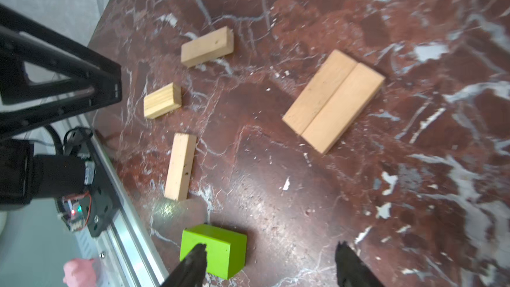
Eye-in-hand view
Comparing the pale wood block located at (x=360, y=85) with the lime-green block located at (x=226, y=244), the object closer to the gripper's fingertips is the lime-green block.
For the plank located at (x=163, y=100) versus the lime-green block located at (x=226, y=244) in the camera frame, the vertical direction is up.
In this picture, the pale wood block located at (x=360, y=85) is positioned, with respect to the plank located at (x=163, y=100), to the right.
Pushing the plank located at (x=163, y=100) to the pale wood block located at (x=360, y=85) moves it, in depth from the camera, closer
